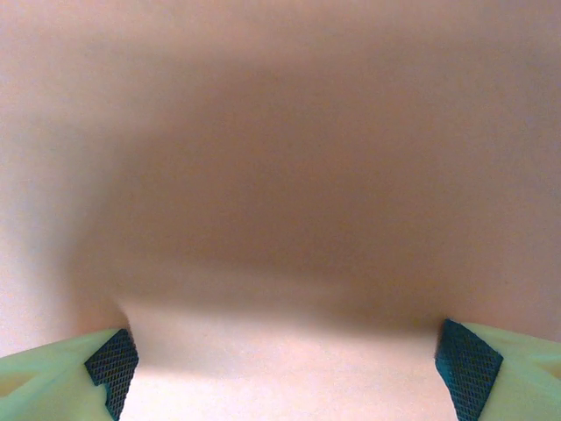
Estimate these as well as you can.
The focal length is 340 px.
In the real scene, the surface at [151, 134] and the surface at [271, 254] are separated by 4 cm, point to point.
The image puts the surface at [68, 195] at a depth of 8 cm.
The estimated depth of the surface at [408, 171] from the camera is 8 cm.
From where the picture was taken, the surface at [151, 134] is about 7 cm away.
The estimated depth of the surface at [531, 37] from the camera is 7 cm.
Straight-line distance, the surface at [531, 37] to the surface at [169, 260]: 9 cm.
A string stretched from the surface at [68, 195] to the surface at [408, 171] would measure 8 cm.
